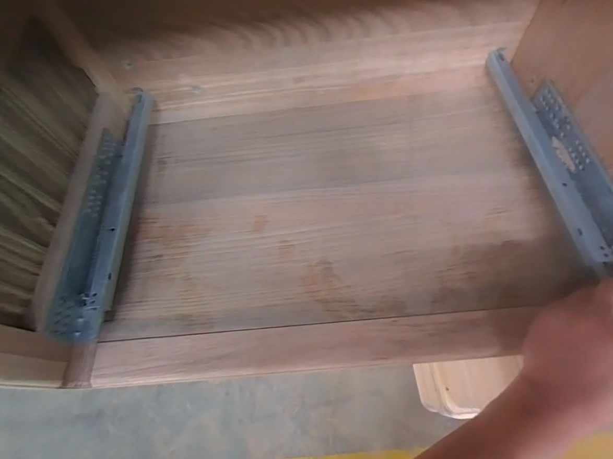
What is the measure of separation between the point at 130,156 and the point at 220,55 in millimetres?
188

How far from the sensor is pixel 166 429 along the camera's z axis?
1172mm

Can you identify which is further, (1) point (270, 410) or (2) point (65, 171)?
(1) point (270, 410)

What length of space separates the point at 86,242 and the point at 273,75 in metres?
0.339

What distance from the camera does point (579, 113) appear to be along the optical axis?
0.379 metres

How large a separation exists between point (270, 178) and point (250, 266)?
0.127 m

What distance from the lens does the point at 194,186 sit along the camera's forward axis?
0.443 metres

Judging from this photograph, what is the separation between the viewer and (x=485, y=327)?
0.337 metres

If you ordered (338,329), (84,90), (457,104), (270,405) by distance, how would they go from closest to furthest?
(338,329)
(84,90)
(457,104)
(270,405)

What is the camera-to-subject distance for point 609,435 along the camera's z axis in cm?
109.6

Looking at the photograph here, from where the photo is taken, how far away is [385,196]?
429 millimetres

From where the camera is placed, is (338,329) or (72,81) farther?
(72,81)

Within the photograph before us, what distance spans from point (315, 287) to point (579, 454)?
1319 millimetres

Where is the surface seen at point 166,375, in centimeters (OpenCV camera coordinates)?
(-14.6, 15.2, 34.3)

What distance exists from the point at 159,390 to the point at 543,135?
1.449m

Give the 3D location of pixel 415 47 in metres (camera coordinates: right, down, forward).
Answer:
(0.155, -0.259, 0.468)

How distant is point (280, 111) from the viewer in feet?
1.734

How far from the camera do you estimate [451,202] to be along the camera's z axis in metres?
0.415

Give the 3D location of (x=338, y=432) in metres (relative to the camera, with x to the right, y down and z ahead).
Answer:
(0.114, 0.731, 1.186)

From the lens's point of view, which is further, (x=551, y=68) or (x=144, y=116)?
(x=144, y=116)

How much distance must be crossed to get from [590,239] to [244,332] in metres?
0.370

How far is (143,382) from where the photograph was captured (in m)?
0.343

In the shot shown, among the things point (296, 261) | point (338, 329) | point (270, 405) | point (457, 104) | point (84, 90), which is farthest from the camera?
point (270, 405)
